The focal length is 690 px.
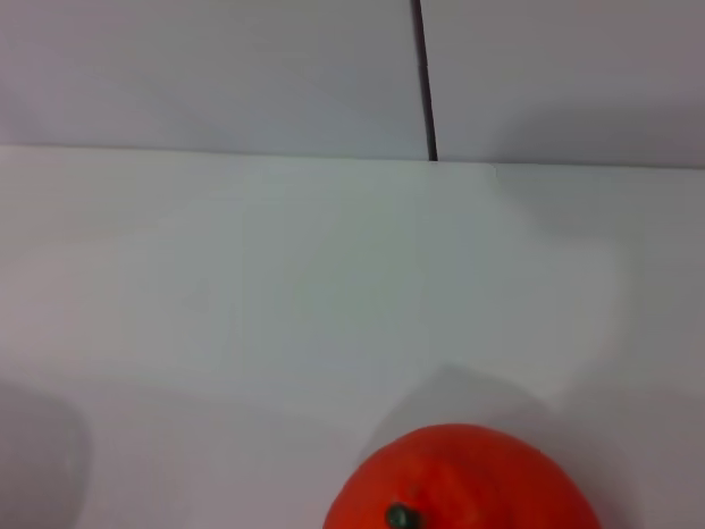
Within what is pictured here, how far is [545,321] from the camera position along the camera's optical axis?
351mm

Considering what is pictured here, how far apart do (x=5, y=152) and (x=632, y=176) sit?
1.436ft

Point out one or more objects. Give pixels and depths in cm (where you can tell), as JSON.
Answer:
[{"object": "orange", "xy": [463, 488]}, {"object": "pale wall", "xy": [219, 61], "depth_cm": 38.8}]

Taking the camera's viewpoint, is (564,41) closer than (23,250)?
Yes

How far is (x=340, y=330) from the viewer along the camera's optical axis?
1.234 ft

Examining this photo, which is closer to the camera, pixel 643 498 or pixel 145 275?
pixel 643 498

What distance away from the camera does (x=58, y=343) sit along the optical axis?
0.417m

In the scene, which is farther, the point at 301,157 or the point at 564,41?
the point at 301,157

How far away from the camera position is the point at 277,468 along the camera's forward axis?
34.3 cm

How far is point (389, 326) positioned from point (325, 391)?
0.049 meters

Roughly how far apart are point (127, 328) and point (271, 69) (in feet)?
0.567

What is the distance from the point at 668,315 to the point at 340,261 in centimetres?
17.6

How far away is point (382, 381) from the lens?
13.95 inches

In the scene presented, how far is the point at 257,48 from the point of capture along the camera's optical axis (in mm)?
372

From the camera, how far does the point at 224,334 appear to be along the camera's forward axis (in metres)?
0.393

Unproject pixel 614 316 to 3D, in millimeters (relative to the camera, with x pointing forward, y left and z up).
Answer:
(344, -131, -26)

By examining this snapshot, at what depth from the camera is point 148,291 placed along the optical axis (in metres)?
0.422

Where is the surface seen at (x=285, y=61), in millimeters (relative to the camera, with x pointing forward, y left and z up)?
(376, 36, 110)
